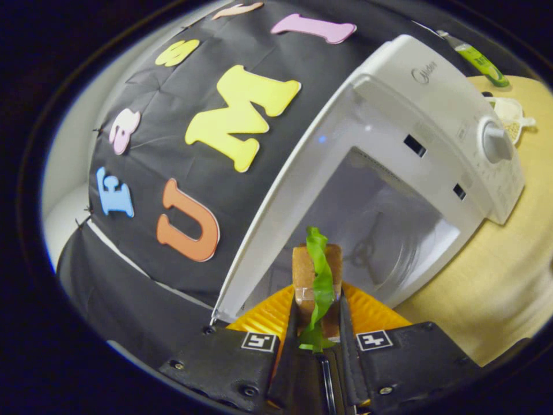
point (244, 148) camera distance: 0.533 m.
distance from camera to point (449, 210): 0.125 m.
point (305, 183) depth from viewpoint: 0.121 m.
